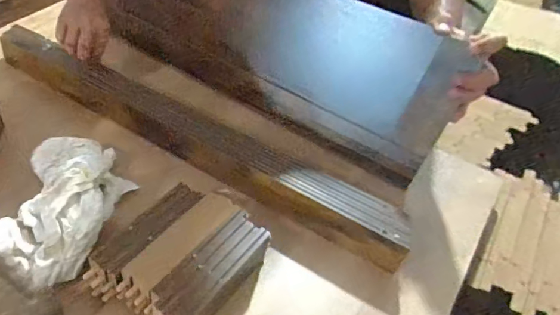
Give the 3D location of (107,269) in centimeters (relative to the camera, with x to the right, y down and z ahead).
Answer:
(-21.7, 14.2, 53.5)

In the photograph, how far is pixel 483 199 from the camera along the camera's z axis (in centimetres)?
85.8

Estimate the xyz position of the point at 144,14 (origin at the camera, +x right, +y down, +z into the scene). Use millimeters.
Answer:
(-304, -319, 980)

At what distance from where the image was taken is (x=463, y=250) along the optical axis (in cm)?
74.5

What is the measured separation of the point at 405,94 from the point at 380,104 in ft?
0.138

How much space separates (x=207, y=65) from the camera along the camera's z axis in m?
0.975

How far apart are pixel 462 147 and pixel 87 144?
73.5 centimetres

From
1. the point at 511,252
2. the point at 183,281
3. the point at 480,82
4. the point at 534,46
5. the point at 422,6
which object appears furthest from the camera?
the point at 534,46

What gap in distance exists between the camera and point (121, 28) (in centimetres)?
99.4

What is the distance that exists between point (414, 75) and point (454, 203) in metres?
0.215

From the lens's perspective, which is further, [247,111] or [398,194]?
[247,111]

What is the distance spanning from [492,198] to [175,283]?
0.599 metres

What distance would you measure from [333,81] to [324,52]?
0.052 metres

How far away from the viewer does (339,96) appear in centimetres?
83.1

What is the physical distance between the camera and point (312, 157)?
886 millimetres

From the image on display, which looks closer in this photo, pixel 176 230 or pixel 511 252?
pixel 176 230

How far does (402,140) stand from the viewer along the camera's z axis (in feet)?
2.595

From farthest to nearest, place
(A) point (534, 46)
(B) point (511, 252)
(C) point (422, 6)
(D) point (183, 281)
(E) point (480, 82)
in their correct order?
(A) point (534, 46), (C) point (422, 6), (B) point (511, 252), (E) point (480, 82), (D) point (183, 281)

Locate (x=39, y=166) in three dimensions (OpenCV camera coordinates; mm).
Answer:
(-375, 14, 649)

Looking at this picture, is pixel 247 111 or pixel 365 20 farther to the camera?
pixel 247 111

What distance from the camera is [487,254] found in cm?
80.7

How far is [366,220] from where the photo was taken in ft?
2.214

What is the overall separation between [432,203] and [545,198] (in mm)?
281
